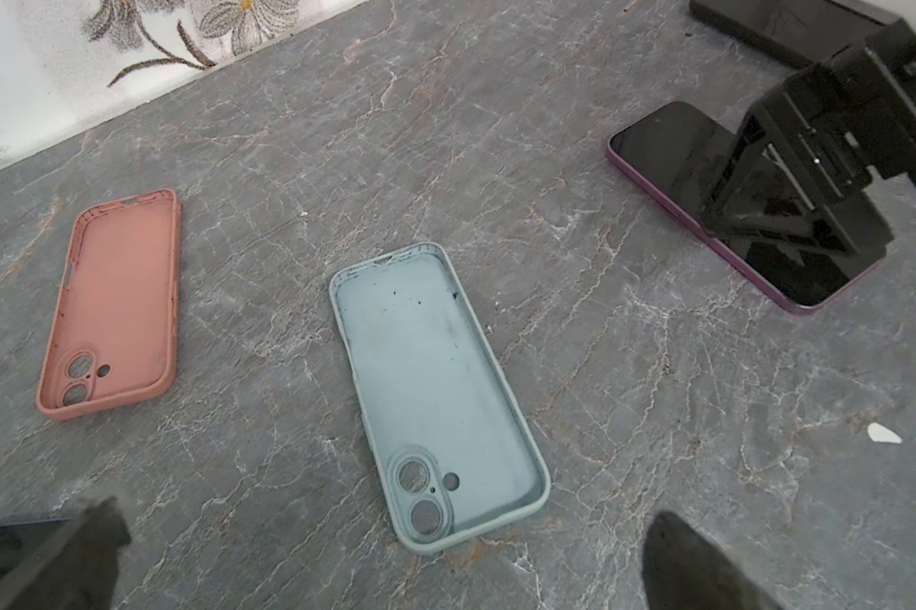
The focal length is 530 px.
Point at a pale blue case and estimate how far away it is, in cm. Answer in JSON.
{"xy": [443, 421], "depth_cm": 26.7}
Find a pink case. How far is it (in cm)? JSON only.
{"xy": [108, 365], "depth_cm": 31.0}
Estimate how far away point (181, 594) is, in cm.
23.8
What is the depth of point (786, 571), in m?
0.21
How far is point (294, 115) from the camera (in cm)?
42.6
